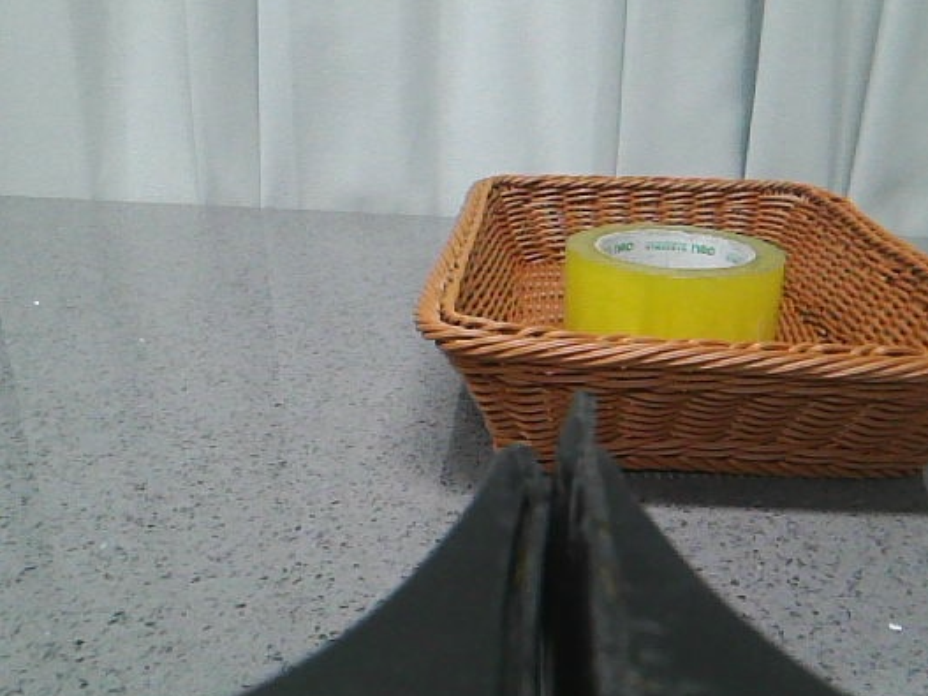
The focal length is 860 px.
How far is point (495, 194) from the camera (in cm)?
59.1
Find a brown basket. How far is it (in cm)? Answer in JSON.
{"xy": [895, 356], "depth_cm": 30.1}
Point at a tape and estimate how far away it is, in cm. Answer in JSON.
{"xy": [652, 281], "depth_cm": 39.3}
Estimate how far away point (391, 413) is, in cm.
39.1
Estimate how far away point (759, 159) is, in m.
0.770
